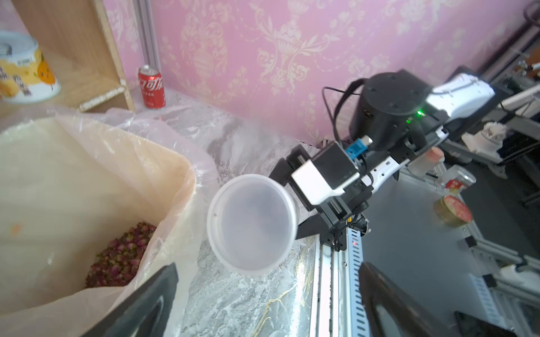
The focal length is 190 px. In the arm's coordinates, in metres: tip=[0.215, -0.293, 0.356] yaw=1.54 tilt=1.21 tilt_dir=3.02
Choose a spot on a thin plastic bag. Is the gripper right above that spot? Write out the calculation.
Thin plastic bag: pixel (94, 173)
Where the gripper would land: (262, 279)
Gap right in the picture ≈ -0.222 m
Gap up in the picture ≈ 0.151 m
Picture right, in the arm's axes = (cos(yaw), sin(yaw)) = (cos(1.54), sin(1.54)) = (0.031, 1.000)
Picture up, in the arm's axes = (-sin(yaw), cos(yaw)) = (-1.000, 0.031)
Move = gap right × picture right + gap up × picture up = -0.222 × (0.031, 1.000) + 0.151 × (-1.000, 0.031) = (-0.158, -0.217) m
New position = tip + move = (0.215, -0.293) + (-0.158, -0.217) = (0.057, -0.510) m
Length of the move = √((-0.158)² + (-0.217)²) = 0.268 m
Lined up (within 0.02 m)? 0.268 ≥ 0.02, so no
